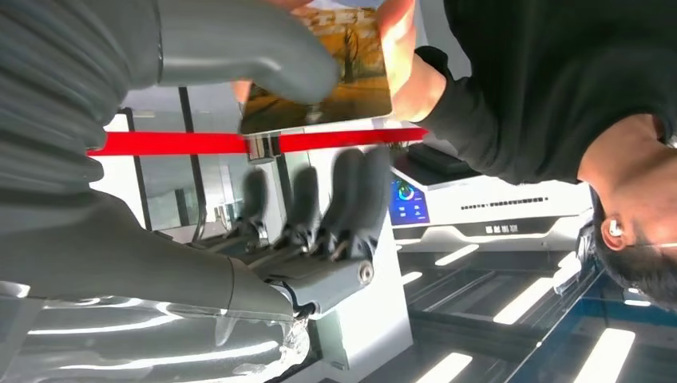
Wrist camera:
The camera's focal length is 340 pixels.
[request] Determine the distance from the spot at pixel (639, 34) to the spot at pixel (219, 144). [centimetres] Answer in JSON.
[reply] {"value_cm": 75.8}
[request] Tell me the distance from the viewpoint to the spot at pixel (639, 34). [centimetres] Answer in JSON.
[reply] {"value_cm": 49.8}
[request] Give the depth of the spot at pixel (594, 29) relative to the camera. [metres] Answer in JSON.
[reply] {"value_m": 0.516}
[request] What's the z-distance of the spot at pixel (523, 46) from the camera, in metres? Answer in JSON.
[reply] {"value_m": 0.555}
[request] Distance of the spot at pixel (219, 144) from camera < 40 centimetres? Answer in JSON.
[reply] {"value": false}
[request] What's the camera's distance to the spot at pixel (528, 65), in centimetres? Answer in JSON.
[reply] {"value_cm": 56.4}
